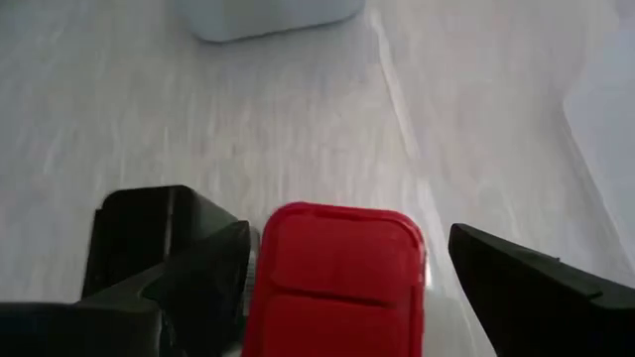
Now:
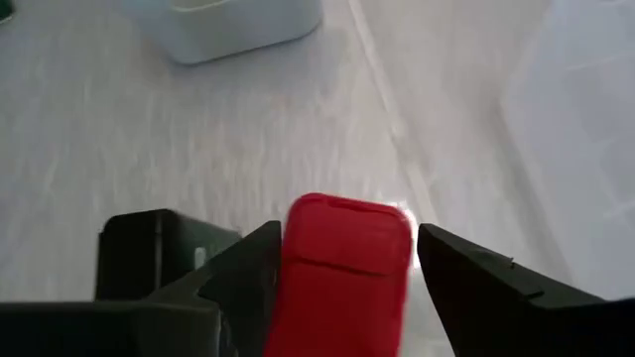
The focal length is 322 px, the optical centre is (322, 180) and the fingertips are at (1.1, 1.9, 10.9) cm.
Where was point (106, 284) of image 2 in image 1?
[99, 270]
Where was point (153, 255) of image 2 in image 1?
[162, 241]
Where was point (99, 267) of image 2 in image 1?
[93, 249]
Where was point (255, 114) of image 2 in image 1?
[282, 102]
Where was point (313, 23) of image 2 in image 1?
[353, 7]
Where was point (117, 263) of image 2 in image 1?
[115, 246]
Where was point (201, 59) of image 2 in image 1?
[228, 37]
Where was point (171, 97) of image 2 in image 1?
[191, 77]
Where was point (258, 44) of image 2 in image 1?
[292, 24]
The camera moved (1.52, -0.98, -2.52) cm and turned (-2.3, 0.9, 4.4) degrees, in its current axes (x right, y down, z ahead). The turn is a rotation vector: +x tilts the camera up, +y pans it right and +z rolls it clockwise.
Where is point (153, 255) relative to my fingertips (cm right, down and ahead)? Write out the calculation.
In image 1: (162, 241)
Lens distortion: small
Corrected for the turn = (162, 241) rotated by (2.3, -0.9, -4.4) degrees = (162, 240)
Disparity in y = 240 − 255 = -15 px
Pixels from centre = 240 − 180 = 60 px
Depth = (focal length × move down − pixels from centre × move ahead) ÷ disparity = (322 × (-0.98) − 60 × (-2.52)) ÷ (-15) = (-315.56 − (-151.2)) ÷ (-15) = -164.36 ÷ (-15) = 11.0 cm
Right of the camera = (x − centre x) × depth ÷ focal length = (153 − 322) × 11.0 ÷ 322 = -5.8 cm
Down from the camera = (y − centre y) × depth ÷ focal length = (255 − 180) × 11.0 ÷ 322 = 2.6 cm
Offset = (right, down, depth) − fingertips = (-5.8, 2.6, 11.0) − (1.1, 1.9, 10.9) = (-6.9, 0.7, 0.1) cm
If I closed now, would that point be between the fingertips? no
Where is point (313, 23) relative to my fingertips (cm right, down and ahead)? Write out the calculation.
In image 1: (353, 7)
Lens distortion: small
Corrected for the turn = (353, 7) rotated by (2.3, -0.9, -4.4) degrees = (334, -12)
Disparity in y = -12 − 23 = -35 px
Pixels from centre = -12 − 180 = -192 px
Depth = (focal length × move down − pixels from centre × move ahead) ÷ disparity = (322 × (-0.98) − (-192) × (-2.52)) ÷ (-35) = (-315.56 − 483.84) ÷ (-35) = -799.4 ÷ (-35) = 22.8 cm
Right of the camera = (x − centre x) × depth ÷ focal length = (313 − 322) × 22.8 ÷ 322 = -0.6 cm
Down from the camera = (y − centre y) × depth ÷ focal length = (23 − 180) × 22.8 ÷ 322 = -11.1 cm
Offset = (right, down, depth) − fingertips = (-0.6, -11.1, 22.8) − (1.1, 1.9, 10.9) = (-1.7, -13.0, 11.9) cm
If I closed now, would that point be between the fingertips? no
